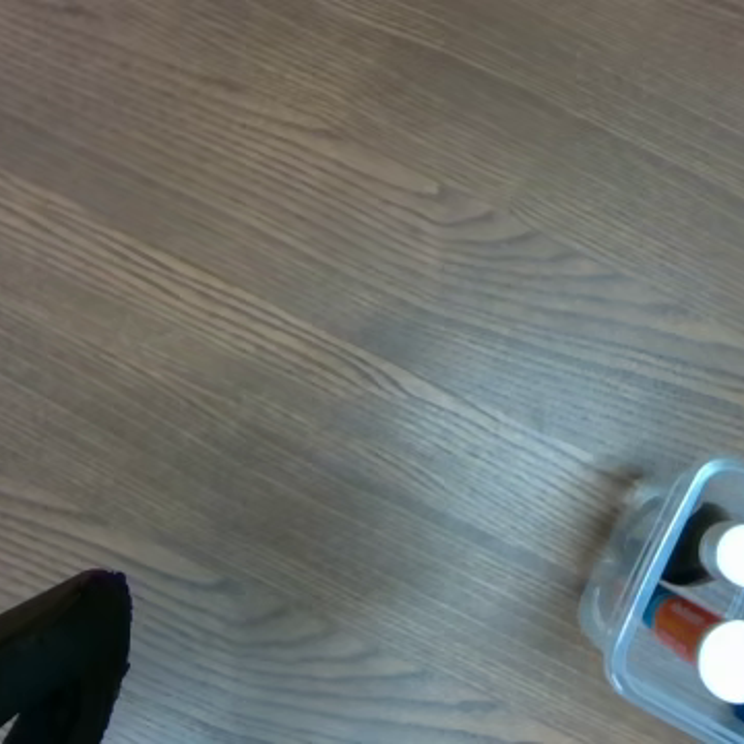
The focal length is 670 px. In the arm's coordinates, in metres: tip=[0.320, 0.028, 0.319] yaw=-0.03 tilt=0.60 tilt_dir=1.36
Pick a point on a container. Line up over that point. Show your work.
Container: pixel (631, 602)
Where the gripper would land: (380, 496)
Gap right in the picture ≈ 0.119 m
Gap up in the picture ≈ -0.045 m
Picture right, in the arm's axes = (cos(yaw), sin(yaw)) = (cos(-0.03), sin(-0.03)) = (1.000, -0.030)
Picture up, in the arm's axes = (-sin(yaw), cos(yaw)) = (0.030, 1.000)
Move = gap right · picture right + gap up · picture up = 0.119 · (1.000, -0.030) + (-0.045) · (0.030, 1.000) = (0.118, -0.049) m
Goal = tip + move = (0.320, 0.028) + (0.118, -0.049) = (0.438, -0.021) m
Distance to move = √(0.118² + (-0.049)²) = 0.128 m
Lined up to begin with (within 0.02 m)? 0.128 ≥ 0.02, so no
